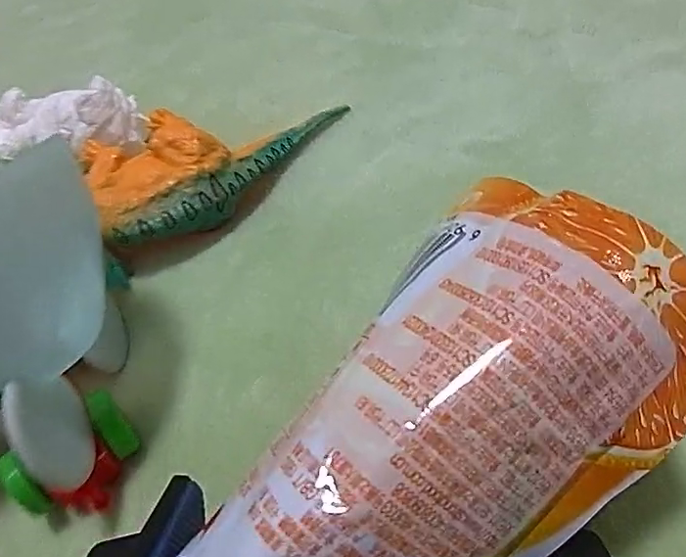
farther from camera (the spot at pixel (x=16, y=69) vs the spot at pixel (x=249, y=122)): the spot at pixel (x=16, y=69)
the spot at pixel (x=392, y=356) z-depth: 3.2 inches
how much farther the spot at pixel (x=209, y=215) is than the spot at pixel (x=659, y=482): 3.1 inches
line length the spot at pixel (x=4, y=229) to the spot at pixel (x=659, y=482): 5.8 inches
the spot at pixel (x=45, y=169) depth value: 4.6 inches
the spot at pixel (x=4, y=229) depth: 4.5 inches
